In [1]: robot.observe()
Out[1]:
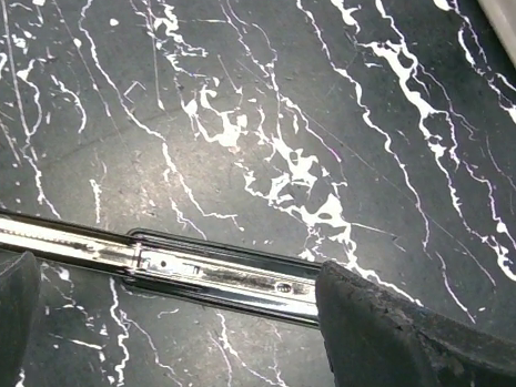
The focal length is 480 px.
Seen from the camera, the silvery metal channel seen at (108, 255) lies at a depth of 10.2 inches.
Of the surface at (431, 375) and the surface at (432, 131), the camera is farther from the surface at (432, 131).
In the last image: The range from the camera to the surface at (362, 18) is 13.6 inches.
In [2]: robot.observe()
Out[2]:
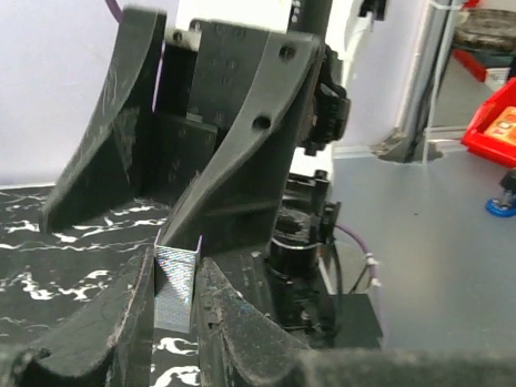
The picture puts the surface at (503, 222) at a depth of 28.5 inches.
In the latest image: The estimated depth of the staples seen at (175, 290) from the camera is 5.6 inches.
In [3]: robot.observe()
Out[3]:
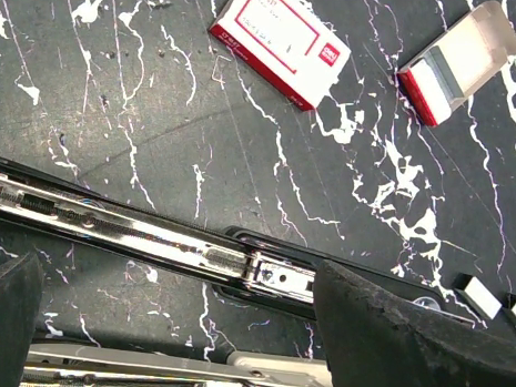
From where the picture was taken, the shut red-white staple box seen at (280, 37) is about 9.9 inches away.
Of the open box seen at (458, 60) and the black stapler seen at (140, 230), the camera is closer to the black stapler.
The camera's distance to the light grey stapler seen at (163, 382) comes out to 8.7 inches.
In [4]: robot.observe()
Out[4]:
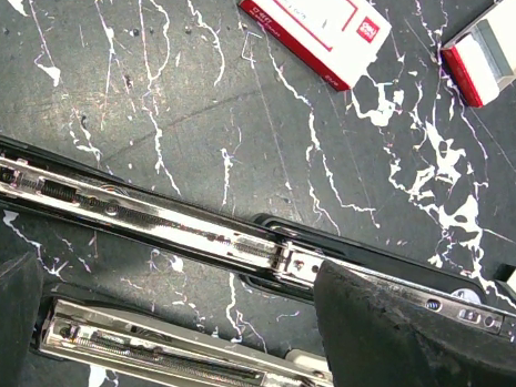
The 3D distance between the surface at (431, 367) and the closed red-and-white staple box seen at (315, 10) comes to 7.6 inches.
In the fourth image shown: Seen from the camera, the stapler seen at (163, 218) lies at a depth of 7.8 inches.
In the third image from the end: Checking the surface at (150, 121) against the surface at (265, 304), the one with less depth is the surface at (150, 121).
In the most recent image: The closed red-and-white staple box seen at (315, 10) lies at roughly 9.3 inches from the camera.
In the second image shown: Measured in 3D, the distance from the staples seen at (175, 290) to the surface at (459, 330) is 19.9 inches.
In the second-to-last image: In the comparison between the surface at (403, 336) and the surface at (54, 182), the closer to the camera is the surface at (403, 336).
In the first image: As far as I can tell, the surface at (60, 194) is 11.0 inches from the camera.
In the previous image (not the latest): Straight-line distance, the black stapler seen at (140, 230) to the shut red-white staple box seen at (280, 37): 4.8 inches.
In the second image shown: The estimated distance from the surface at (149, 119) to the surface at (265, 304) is 14.9 inches.
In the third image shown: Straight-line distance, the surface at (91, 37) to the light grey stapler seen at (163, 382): 6.6 inches.
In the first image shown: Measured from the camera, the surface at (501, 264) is 13.9 inches away.
